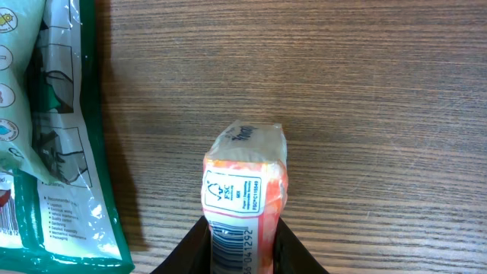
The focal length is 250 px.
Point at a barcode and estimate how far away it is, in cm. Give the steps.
Location: (232, 248)
Edge pixels: (212, 247), (252, 246)
Apparent size = √((252 − 212)² + (247 − 246)²) = 40 px
Actual size ≈ 1.3 cm
Depth = focal length × actual size ÷ apparent size = 250 × 1.3 ÷ 40 = 8.1 cm
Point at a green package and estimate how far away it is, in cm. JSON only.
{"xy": [62, 234], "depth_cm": 17.3}
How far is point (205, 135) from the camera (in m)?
0.16
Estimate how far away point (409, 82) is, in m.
0.13
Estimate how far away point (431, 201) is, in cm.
14.4
